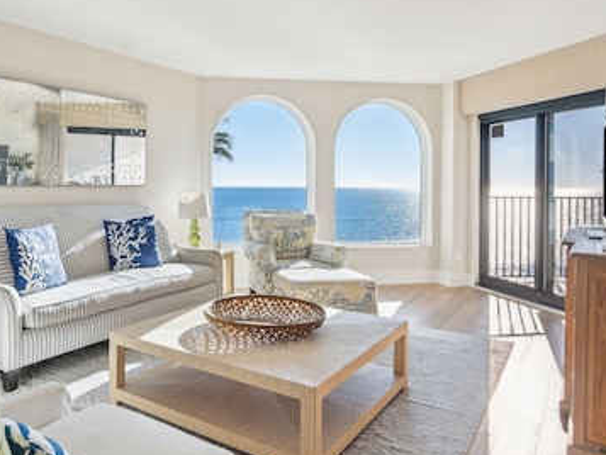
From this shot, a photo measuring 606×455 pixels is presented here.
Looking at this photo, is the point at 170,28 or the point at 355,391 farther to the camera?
the point at 170,28

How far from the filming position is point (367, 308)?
3.98 metres

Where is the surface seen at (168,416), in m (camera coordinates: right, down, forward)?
(-0.62, 0.86, 2.31)

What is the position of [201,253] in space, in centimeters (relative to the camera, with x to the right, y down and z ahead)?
(-88, 22, 425)

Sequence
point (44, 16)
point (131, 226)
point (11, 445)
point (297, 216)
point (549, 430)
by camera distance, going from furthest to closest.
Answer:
point (297, 216)
point (131, 226)
point (44, 16)
point (549, 430)
point (11, 445)

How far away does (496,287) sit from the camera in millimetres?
5929

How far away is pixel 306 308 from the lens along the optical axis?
2.89 metres

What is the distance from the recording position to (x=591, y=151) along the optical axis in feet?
16.2

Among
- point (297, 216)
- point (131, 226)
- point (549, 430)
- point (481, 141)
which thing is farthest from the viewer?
point (481, 141)

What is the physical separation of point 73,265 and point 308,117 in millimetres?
3204

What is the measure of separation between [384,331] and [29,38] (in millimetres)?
3274

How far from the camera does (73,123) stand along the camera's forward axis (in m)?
3.88

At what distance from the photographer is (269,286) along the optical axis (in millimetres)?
4362

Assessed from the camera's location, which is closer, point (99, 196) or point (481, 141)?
point (99, 196)

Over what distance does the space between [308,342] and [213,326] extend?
508 millimetres

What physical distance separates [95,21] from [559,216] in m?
4.45

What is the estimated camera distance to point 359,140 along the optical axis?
21.7 ft

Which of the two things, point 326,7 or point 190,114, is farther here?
point 190,114

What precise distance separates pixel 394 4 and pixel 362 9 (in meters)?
0.21

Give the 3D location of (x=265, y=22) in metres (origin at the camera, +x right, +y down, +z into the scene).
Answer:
(-0.28, -1.52, 3.64)

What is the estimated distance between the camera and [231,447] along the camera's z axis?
2.22 meters

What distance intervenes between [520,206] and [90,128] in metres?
4.33

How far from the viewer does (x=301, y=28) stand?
381cm
